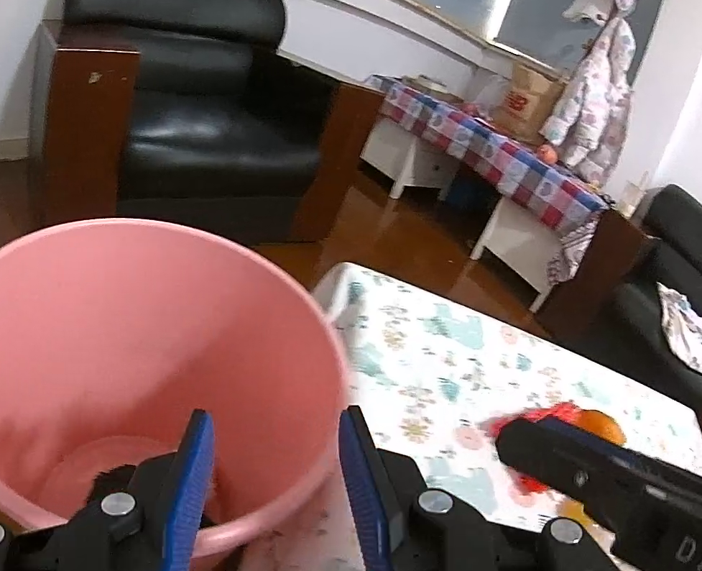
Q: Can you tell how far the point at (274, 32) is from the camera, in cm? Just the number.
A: 141.4
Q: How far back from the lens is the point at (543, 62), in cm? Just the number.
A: 218.5
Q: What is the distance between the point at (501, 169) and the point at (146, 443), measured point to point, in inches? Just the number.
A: 67.0
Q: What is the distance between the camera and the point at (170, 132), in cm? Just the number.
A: 93.7
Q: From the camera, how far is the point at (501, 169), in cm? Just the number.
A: 171.5
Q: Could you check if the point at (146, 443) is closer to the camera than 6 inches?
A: no
